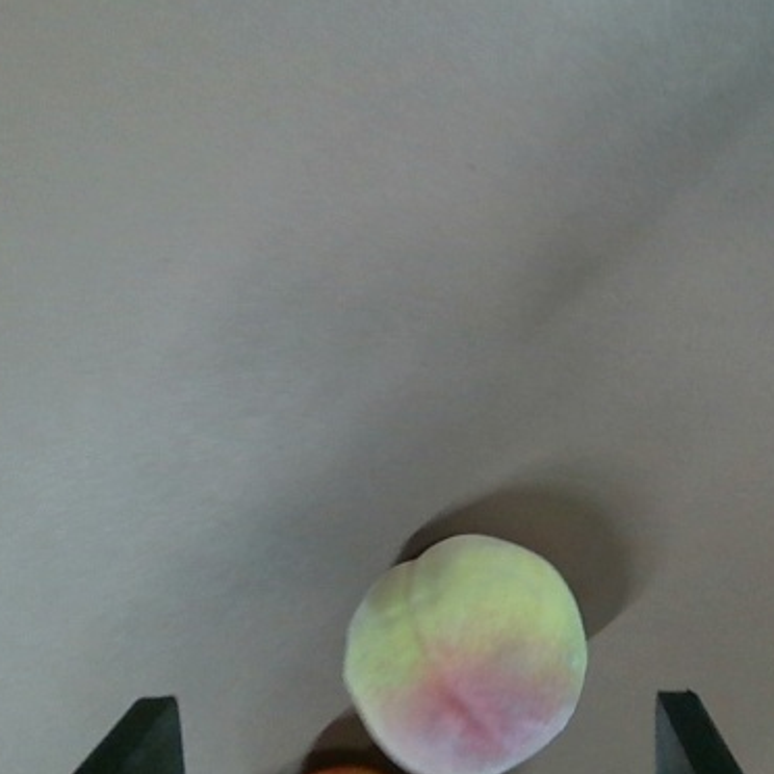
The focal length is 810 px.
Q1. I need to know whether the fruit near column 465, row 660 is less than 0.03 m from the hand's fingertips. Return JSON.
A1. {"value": false}

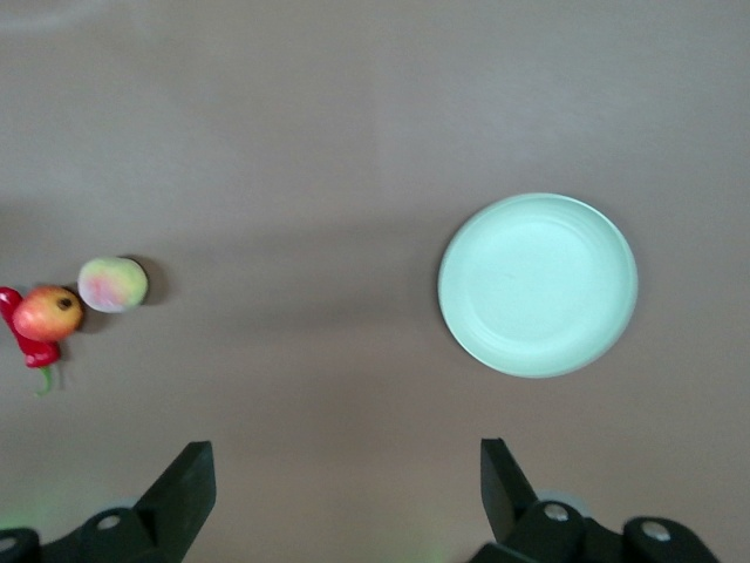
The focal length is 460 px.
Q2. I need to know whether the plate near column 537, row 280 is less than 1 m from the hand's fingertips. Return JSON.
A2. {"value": true}

